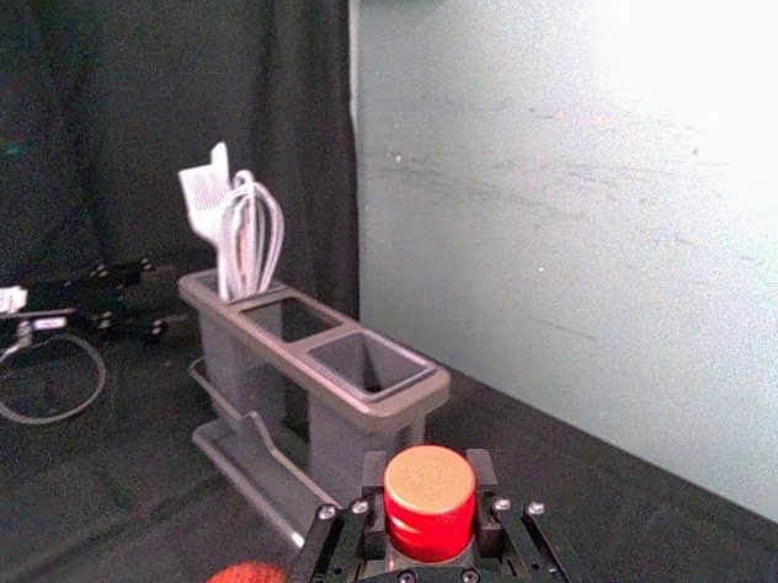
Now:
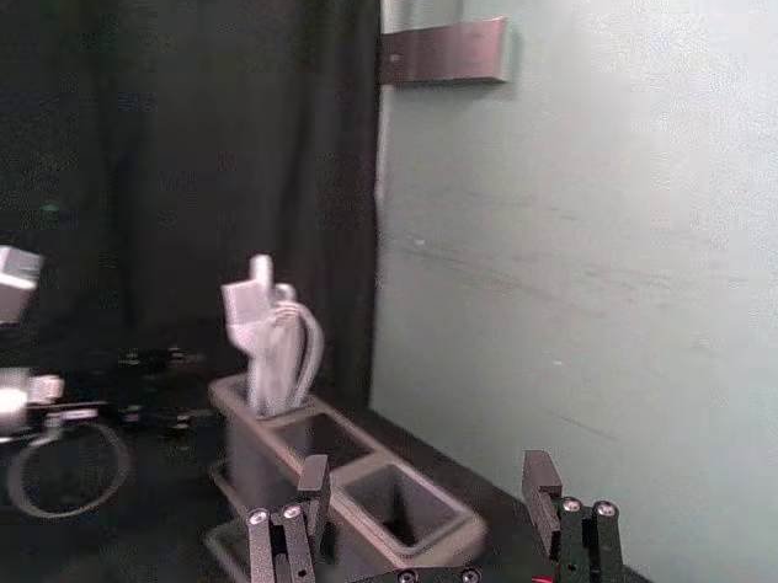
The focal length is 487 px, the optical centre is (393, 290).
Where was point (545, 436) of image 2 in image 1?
[530, 343]
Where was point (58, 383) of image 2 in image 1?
[24, 293]
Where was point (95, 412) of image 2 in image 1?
[65, 321]
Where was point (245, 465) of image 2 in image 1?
[218, 355]
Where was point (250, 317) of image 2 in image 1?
[210, 203]
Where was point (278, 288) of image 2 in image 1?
[238, 176]
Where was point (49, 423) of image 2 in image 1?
[20, 333]
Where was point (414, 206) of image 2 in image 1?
[389, 120]
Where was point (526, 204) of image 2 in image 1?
[503, 107]
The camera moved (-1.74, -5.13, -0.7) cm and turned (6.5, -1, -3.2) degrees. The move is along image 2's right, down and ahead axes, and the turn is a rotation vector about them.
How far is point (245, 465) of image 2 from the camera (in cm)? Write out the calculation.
Same point in image 1: (218, 355)
Lens distortion: small
With the camera's turn undone = (218, 355) rotated by (-6.5, 1, 3.2) degrees = (219, 402)
Parallax in y = 402 − 465 = -63 px
Pixels from centre = 402 − 290 = 112 px
Depth = (focal length × move down − pixels from centre × move ahead) ÷ parallax = (487 × (-5.13) − 112 × (-0.7)) ÷ (-63) = (-2498.31 − (-78.4)) ÷ (-63) = -2419.91 ÷ (-63) = 38.4 cm
